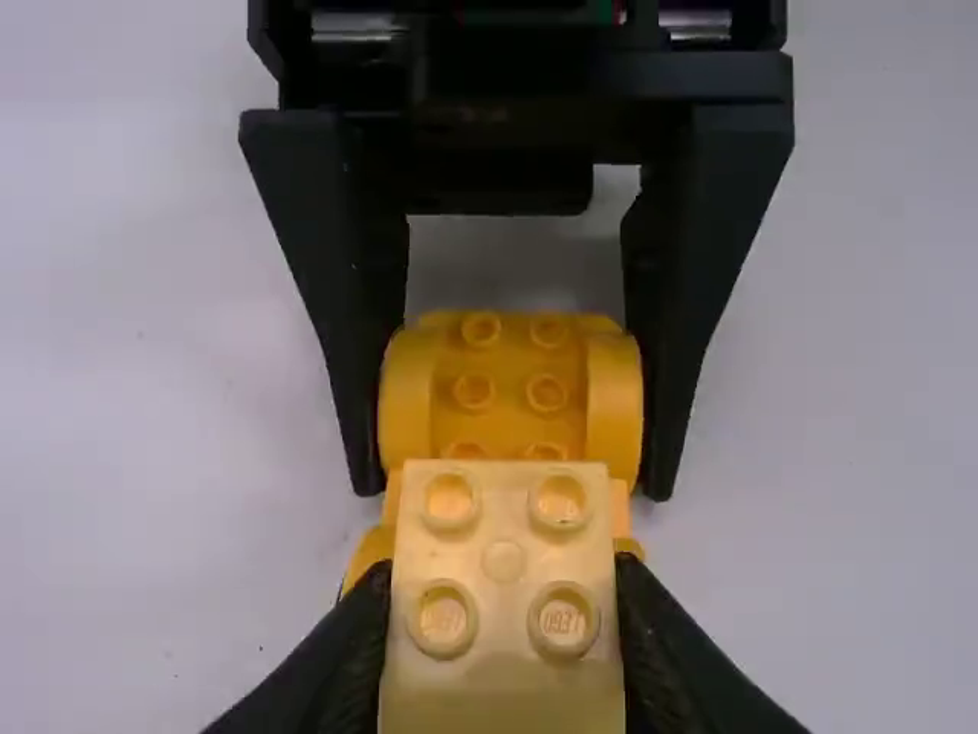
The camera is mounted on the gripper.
Compute the depth of the pale yellow block at pixel <503, 613> in camera coordinates. Answer: 3.2 in
